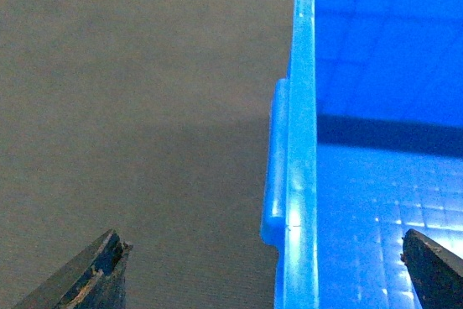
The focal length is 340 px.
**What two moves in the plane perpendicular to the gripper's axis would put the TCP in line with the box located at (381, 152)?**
right 152 mm / down 101 mm

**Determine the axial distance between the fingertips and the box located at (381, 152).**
approx. 248 mm

